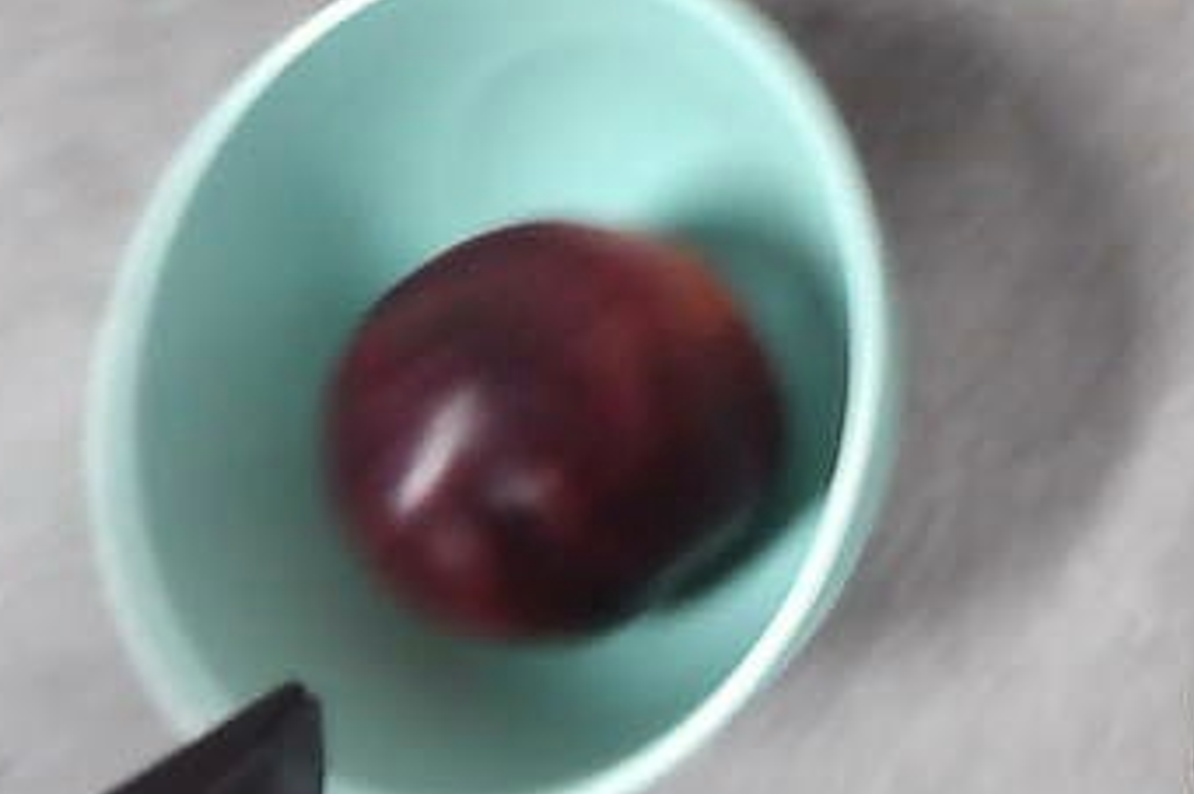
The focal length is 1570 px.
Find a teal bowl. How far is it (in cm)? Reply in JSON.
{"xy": [509, 78], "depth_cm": 25.0}
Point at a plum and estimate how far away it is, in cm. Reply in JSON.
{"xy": [558, 424], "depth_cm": 20.6}
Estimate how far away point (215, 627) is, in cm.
22.8
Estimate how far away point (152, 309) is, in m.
0.240
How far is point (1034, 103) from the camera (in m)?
0.246
